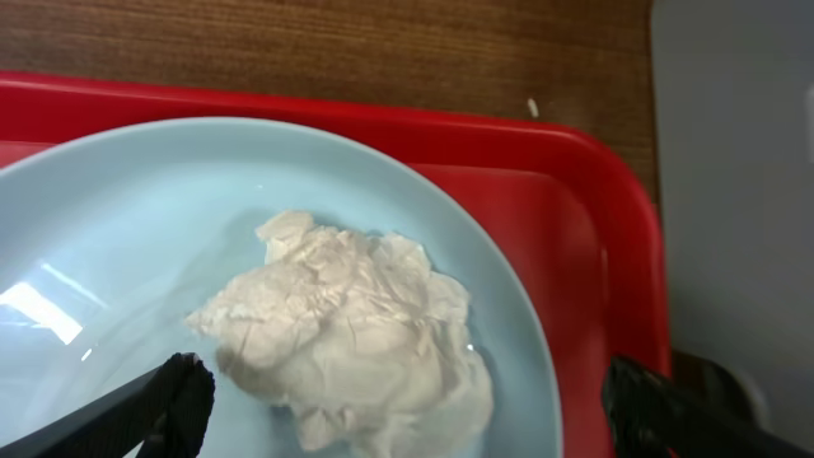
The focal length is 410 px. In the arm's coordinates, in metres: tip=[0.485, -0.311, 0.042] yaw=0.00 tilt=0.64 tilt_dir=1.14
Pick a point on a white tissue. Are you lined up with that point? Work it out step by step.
White tissue: at (337, 323)
Spot straight below the gripper: (387, 363)
Gap right in the image: about -0.013 m
Gap up in the image: about 0.011 m
Image right, in the arm's axes = (cos(yaw), sin(yaw)) = (cos(0.00), sin(0.00)) = (1.000, 0.000)
Image up, in the arm's axes = (-sin(yaw), cos(yaw)) = (0.000, 1.000)
Move = gap right * image right + gap up * image up = -0.013 * (1.000, 0.000) + 0.011 * (0.000, 1.000) = (-0.013, 0.011) m
New position = tip + move = (0.485, -0.311) + (-0.013, 0.011) = (0.472, -0.300) m
Length of the move = sqrt((-0.013)^2 + 0.011^2) = 0.017 m
Lined up (within 0.02 m)? 0.017 < 0.02, so yes
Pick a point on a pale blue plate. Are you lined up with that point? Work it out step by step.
Pale blue plate: at (136, 205)
Spot straight below the gripper: (387, 363)
Gap right in the image: about -0.068 m
Gap up in the image: about 0.042 m
Image right, in the arm's axes = (cos(yaw), sin(yaw)) = (cos(0.00), sin(0.00)) = (1.000, 0.000)
Image up, in the arm's axes = (-sin(yaw), cos(yaw)) = (0.000, 1.000)
Move = gap right * image right + gap up * image up = -0.068 * (1.000, 0.000) + 0.042 * (0.000, 1.000) = (-0.068, 0.042) m
New position = tip + move = (0.485, -0.311) + (-0.068, 0.042) = (0.417, -0.269) m
Length of the move = sqrt((-0.068)^2 + 0.042^2) = 0.080 m
Lined up (within 0.02 m)? 0.080 >= 0.02, so no
